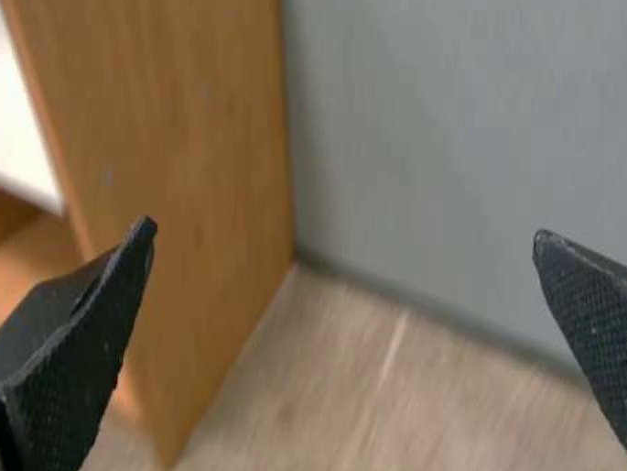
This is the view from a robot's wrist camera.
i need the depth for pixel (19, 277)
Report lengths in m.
Maybe 0.621 m.
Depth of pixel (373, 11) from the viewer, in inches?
Roughly 19.3 in.
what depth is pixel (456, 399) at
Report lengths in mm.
It's roughly 544 mm from the lens.
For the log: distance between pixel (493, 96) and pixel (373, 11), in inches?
My estimate is 5.7 in.
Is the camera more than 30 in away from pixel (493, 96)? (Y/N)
N
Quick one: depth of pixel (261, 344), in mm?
Its depth is about 617 mm.
